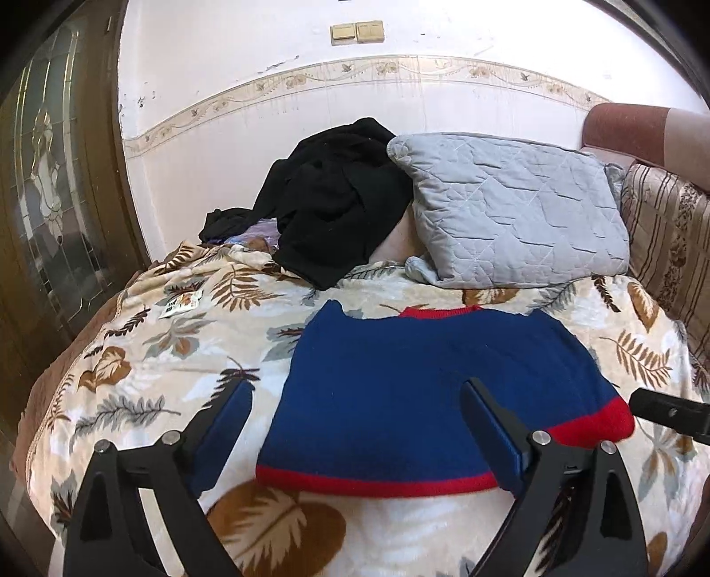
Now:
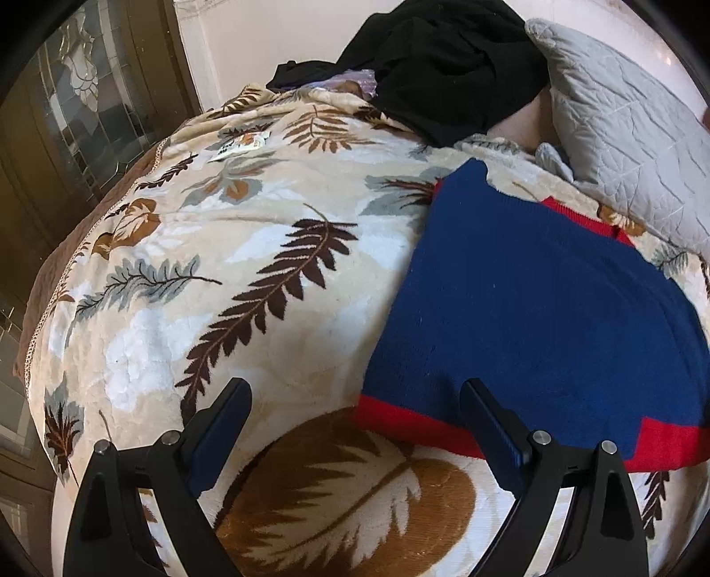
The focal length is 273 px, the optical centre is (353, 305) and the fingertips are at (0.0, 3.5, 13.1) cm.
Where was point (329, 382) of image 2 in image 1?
[246, 465]
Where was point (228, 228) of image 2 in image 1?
[180, 377]
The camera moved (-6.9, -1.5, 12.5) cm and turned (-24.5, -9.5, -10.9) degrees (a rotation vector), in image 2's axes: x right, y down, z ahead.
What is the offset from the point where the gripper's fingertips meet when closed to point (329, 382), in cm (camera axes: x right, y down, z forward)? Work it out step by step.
Match in image 1: (246, 465)
Lens distortion: too large to triangulate
Depth by eye: about 15.9 cm
Right of the camera: about -1.5 cm
Down from the camera: about 4.6 cm
From the fingertips = (right, down, depth) - fingertips = (-1.5, 4.6, 15.9) - (0.0, 3.5, 13.1) = (-1.5, 1.1, 2.8) cm
Would closing now pinch that exact spot? no
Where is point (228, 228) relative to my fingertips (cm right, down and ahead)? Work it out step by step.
Match in image 1: (180, 377)
Lens distortion: too large to triangulate
Depth by eye: about 24.8 cm
Right of the camera: about -12.7 cm
Down from the camera: about -7.8 cm
From the fingertips = (right, down, depth) - fingertips = (-12.7, -7.8, 24.8) - (0.0, 3.5, 13.1) = (-12.7, -11.3, 11.7) cm
Would closing now pinch that exact spot? no
